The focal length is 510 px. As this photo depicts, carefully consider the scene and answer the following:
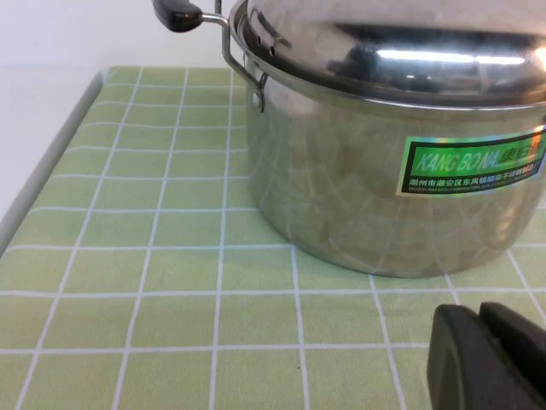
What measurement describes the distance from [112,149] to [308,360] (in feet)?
0.85

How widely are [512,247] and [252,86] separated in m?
0.21

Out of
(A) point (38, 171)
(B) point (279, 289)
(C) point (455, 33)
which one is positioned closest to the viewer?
(C) point (455, 33)

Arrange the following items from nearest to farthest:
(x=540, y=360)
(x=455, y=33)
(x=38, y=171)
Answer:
(x=540, y=360)
(x=455, y=33)
(x=38, y=171)

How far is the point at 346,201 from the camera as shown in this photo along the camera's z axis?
0.29 meters

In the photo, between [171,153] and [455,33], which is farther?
[171,153]

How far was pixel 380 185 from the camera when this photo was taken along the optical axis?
279mm

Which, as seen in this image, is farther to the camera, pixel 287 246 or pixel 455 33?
pixel 287 246

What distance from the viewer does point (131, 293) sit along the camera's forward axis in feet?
1.03

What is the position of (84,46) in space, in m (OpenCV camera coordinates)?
(-0.201, -0.179, 0.563)

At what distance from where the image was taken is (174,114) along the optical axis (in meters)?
0.49

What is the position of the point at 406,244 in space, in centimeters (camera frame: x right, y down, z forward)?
(8.1, 2.0, 30.7)

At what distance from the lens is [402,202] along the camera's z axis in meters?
0.28

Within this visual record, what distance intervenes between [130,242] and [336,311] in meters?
0.15

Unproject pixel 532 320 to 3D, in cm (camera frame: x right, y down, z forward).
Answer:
(15.5, 6.4, 30.6)

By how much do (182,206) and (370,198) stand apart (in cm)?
15.3

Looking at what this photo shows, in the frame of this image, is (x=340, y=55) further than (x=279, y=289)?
No

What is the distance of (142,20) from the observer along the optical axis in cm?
54.4

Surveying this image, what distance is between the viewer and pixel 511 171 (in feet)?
0.92

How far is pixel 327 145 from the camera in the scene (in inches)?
10.93

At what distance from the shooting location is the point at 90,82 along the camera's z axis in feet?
1.78

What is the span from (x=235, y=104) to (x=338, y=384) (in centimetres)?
31.5

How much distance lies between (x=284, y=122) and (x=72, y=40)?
0.37m
